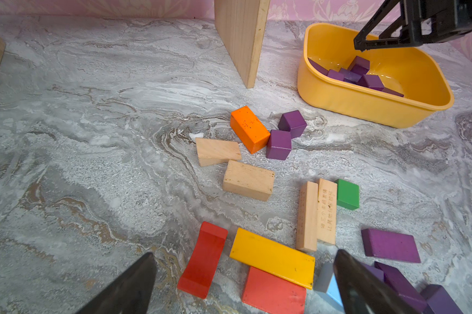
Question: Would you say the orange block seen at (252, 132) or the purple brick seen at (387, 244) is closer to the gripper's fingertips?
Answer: orange block

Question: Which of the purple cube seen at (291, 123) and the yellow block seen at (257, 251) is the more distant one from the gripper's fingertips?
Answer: purple cube

